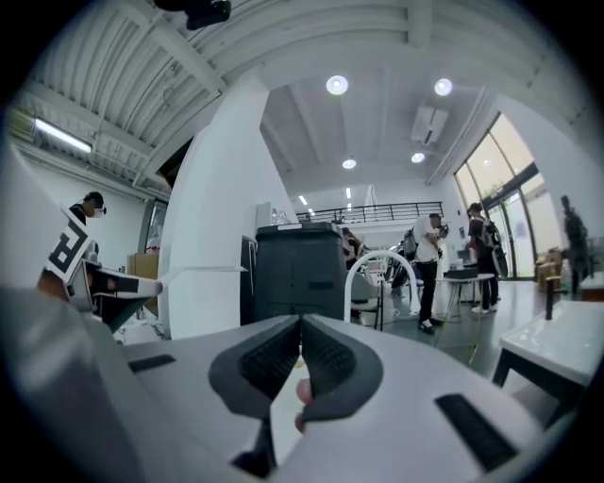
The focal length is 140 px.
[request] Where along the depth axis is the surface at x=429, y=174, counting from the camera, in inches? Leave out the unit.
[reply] 171.3
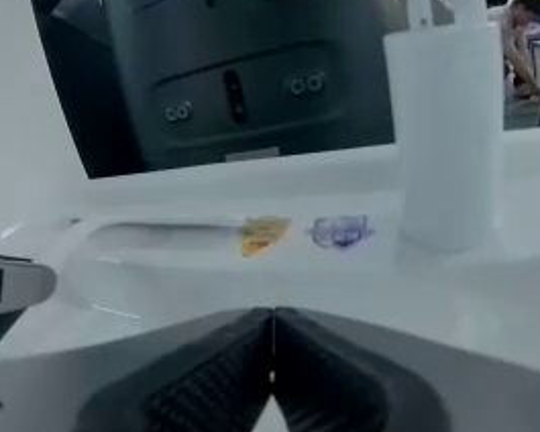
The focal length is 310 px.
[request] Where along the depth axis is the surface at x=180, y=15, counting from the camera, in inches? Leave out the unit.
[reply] 16.1
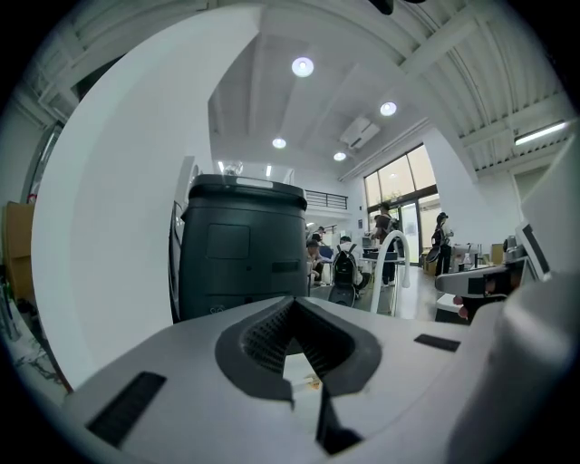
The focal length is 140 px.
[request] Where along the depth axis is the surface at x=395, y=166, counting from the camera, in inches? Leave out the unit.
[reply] 175.6
